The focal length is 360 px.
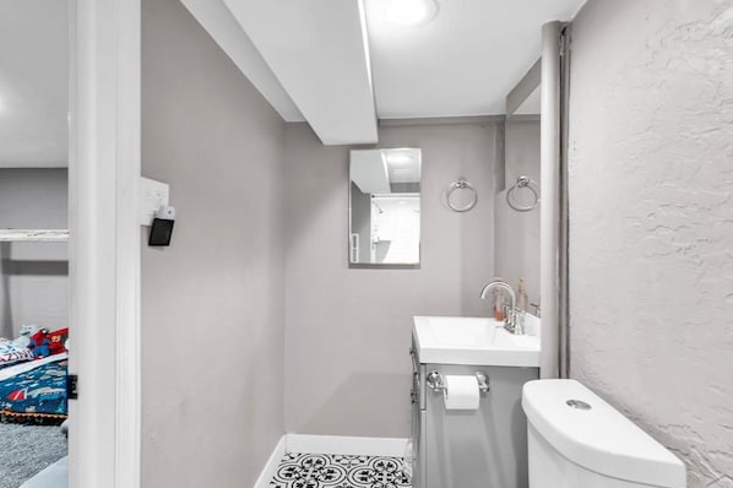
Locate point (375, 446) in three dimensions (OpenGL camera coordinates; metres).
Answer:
(0.06, -1.36, -2.39)

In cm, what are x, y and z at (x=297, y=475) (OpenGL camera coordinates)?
(-42, -140, -216)

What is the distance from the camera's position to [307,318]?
2.45 metres

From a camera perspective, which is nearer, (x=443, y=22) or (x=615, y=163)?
(x=615, y=163)

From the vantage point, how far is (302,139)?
2.45 metres

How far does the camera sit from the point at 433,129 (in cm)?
239

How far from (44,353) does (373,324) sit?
2971mm

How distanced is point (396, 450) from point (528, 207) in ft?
5.82

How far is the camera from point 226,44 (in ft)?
4.75

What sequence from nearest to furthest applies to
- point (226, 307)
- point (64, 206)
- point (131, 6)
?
1. point (131, 6)
2. point (226, 307)
3. point (64, 206)

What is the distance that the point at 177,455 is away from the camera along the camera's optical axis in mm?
1179

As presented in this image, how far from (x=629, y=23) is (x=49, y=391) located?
11.7ft

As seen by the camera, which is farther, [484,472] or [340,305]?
[340,305]

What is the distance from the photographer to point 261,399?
2.02m

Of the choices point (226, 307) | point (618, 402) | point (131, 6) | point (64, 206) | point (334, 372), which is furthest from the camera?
point (64, 206)

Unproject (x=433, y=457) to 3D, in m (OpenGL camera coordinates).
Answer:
(0.27, -0.87, -1.46)

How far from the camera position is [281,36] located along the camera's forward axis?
3.79 ft

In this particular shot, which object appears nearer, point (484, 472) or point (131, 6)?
point (131, 6)

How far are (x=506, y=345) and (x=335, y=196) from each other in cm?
141

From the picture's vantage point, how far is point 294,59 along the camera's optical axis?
1.29 metres

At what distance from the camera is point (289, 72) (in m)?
1.39

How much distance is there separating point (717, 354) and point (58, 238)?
12.6 ft

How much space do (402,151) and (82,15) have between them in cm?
181
